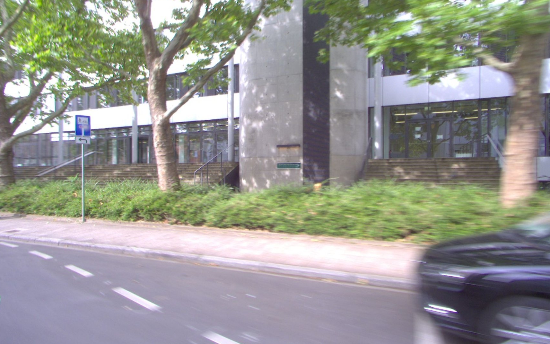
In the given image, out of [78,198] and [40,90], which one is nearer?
[78,198]

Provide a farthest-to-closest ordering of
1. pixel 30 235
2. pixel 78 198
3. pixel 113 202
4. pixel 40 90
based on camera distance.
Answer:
pixel 40 90
pixel 78 198
pixel 113 202
pixel 30 235

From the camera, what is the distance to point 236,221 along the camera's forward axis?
805 centimetres

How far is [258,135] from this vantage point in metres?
16.7

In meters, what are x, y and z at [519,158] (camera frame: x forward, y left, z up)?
(6.14, -4.82, 0.26)

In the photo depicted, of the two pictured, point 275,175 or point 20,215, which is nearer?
point 20,215

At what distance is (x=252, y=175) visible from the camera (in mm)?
16802

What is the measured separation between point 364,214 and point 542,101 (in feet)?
12.9

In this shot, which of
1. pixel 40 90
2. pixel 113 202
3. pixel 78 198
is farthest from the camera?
pixel 40 90

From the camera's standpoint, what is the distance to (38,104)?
16.4 meters

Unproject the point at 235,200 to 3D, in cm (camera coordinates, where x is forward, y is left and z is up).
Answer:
(876, 110, -77)

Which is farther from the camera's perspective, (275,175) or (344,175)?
(275,175)

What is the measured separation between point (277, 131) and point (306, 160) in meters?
2.14

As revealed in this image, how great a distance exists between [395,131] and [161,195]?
22227 millimetres

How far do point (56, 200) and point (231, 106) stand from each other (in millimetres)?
10002

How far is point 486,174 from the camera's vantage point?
12.2 metres

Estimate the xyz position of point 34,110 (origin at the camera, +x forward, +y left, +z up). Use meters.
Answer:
(16.48, 12.41, 3.07)

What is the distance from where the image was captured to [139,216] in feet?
31.4

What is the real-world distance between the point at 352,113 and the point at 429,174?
4422 millimetres

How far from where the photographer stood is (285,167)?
1605 cm

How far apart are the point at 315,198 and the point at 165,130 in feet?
16.0

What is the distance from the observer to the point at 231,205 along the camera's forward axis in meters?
8.44

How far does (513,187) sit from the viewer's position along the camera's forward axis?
6.25 m
